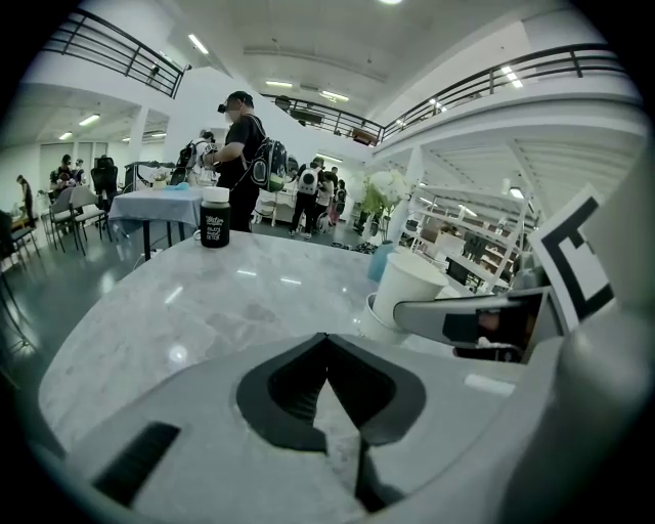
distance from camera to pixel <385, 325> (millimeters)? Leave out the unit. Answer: 153
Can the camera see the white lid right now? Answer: yes
